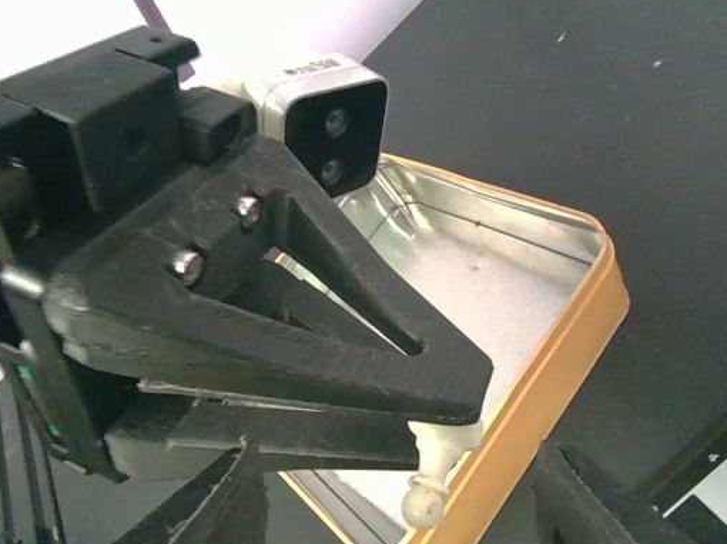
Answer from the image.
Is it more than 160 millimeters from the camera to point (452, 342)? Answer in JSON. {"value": false}
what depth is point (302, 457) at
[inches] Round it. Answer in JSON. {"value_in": 5}
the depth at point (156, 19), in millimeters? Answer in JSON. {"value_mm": 514}
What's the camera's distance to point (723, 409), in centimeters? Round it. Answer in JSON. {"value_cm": 23}
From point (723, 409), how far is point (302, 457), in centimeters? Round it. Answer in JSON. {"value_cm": 20}
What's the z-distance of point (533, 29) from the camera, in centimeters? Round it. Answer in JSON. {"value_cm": 44}
